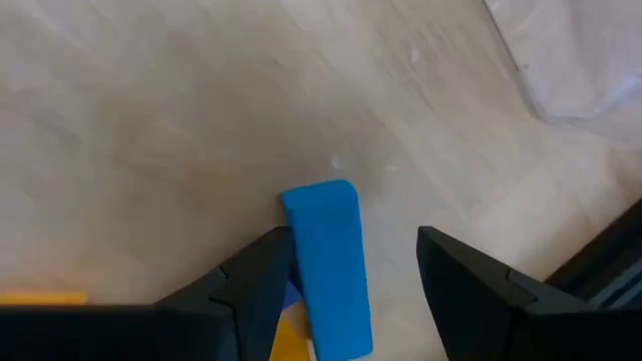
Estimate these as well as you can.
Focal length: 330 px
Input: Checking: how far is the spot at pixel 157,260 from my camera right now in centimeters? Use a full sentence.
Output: The spot at pixel 157,260 is at a depth of 11.4 centimetres.
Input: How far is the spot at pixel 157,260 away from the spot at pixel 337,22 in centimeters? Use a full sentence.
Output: The distance from the spot at pixel 157,260 to the spot at pixel 337,22 is 10.0 centimetres.
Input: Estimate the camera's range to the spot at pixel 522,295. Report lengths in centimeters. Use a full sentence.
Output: In this image, the depth of the spot at pixel 522,295 is roughly 6.2 centimetres.
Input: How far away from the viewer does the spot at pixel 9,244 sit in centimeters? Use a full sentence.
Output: Seen from the camera, the spot at pixel 9,244 lies at a depth of 10.1 centimetres.
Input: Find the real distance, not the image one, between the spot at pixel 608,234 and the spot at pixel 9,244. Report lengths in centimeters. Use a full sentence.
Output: In the real scene, the spot at pixel 608,234 and the spot at pixel 9,244 are separated by 24.7 centimetres, point to point.
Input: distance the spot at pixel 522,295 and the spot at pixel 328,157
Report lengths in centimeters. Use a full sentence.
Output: The vector from the spot at pixel 522,295 to the spot at pixel 328,157 has a length of 7.1 centimetres.
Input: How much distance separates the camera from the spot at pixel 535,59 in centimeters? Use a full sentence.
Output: From the lens, the spot at pixel 535,59 is about 11.9 centimetres away.
